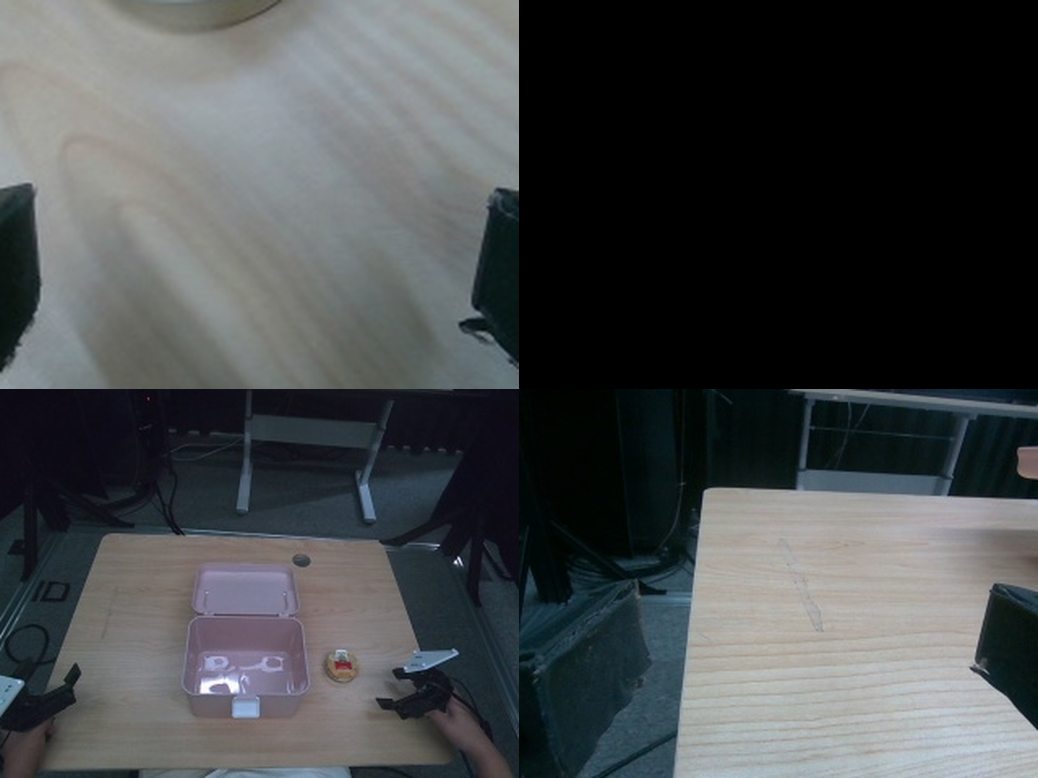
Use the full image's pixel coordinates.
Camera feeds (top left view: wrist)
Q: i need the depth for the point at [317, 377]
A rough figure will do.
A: 11 cm.
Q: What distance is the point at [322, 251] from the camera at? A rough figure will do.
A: 12 cm.
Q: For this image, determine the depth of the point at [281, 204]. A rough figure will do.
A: 13 cm.
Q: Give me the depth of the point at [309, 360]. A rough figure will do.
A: 12 cm.
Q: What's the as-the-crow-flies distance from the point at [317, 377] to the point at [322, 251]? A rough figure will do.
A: 3 cm.
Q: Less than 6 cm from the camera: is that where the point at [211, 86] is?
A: No.
